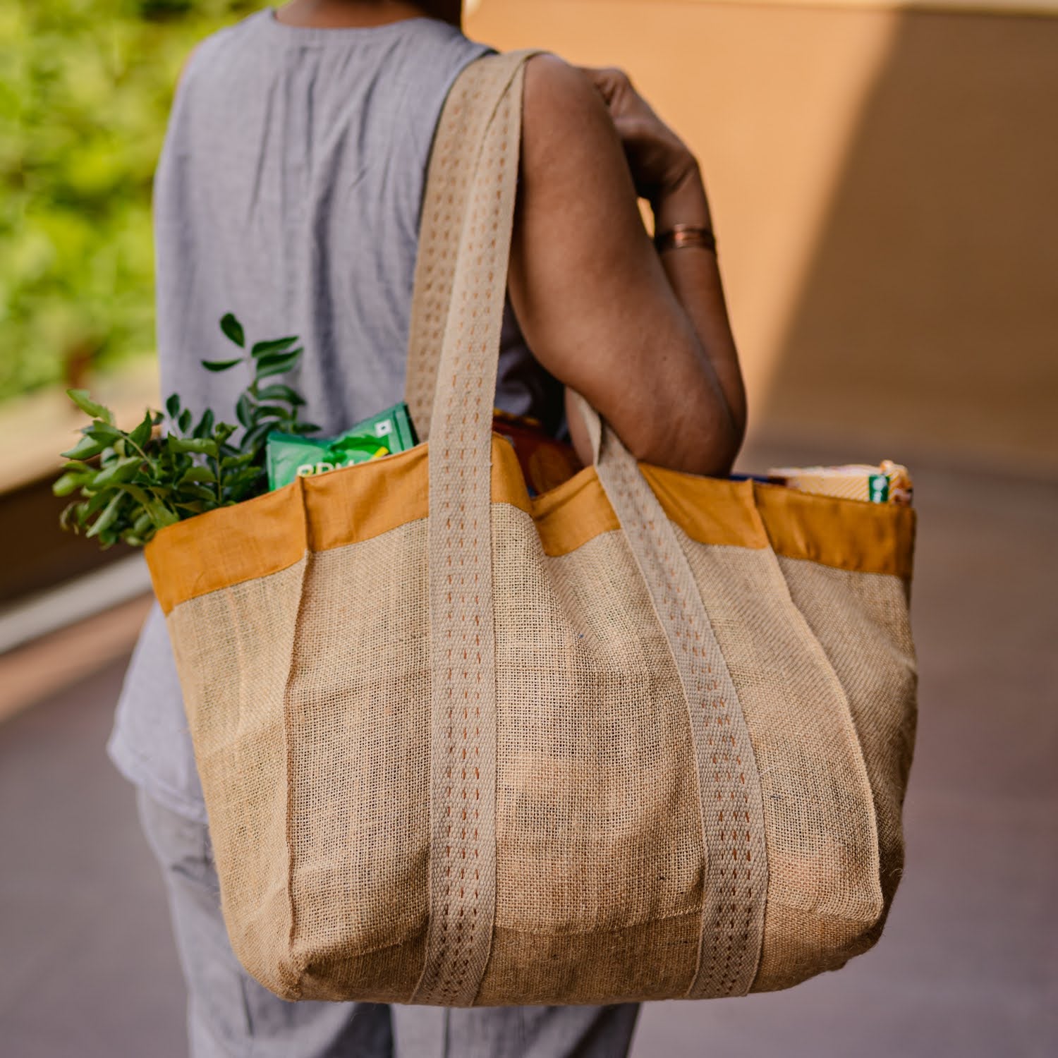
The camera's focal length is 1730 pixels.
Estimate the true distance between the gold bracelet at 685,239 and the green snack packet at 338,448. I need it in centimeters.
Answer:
30.0 cm
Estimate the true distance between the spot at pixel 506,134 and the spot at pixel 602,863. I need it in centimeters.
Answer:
48.0 cm
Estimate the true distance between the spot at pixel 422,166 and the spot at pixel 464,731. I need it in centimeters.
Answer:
39.6 cm
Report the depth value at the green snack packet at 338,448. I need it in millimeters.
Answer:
1205 mm
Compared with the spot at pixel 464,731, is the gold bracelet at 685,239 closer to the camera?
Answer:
no
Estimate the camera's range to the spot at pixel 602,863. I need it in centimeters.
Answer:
109.2 cm
